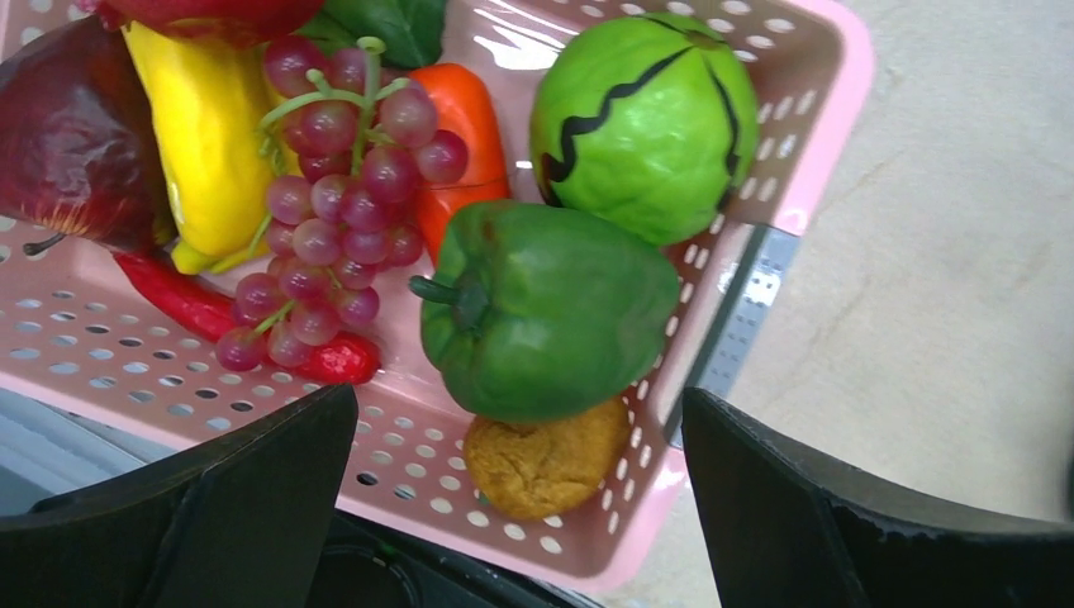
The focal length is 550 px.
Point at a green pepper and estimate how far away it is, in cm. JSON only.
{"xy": [550, 294], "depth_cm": 15.2}
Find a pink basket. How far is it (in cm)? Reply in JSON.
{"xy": [99, 357], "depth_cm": 22.0}
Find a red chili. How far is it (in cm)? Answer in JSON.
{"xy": [345, 361], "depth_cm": 24.4}
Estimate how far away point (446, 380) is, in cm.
17.6
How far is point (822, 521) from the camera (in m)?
0.07
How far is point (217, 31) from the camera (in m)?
0.15
